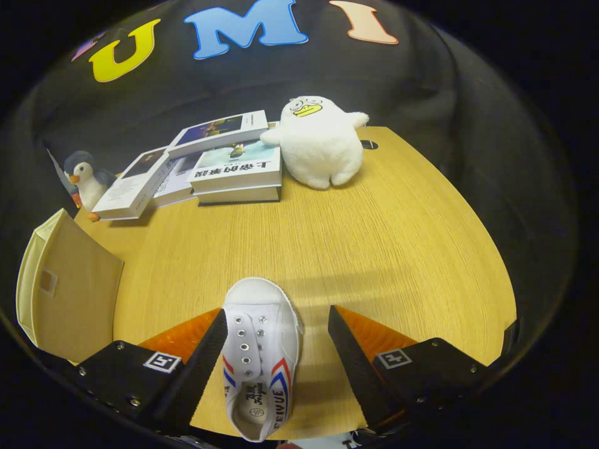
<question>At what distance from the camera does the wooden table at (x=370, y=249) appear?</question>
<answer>roughly 27.9 centimeters</answer>
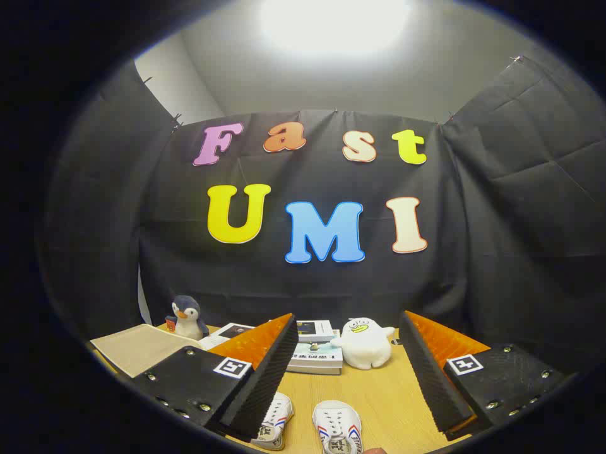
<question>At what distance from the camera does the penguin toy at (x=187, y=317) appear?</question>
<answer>roughly 54.3 centimeters</answer>
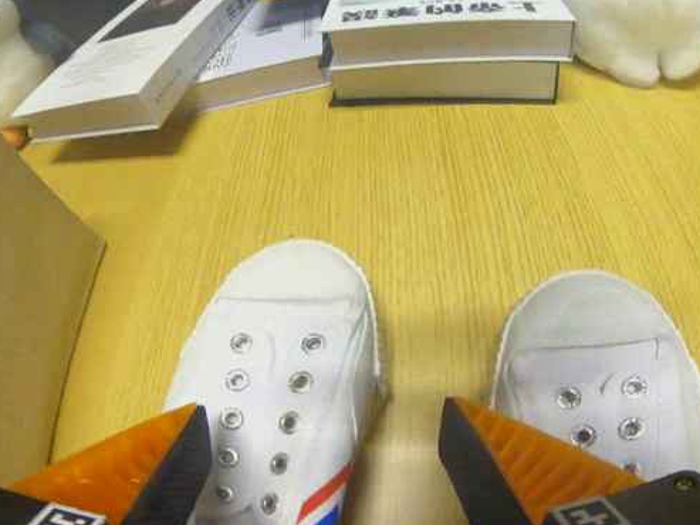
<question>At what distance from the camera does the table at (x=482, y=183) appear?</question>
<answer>roughly 25.7 centimeters</answer>
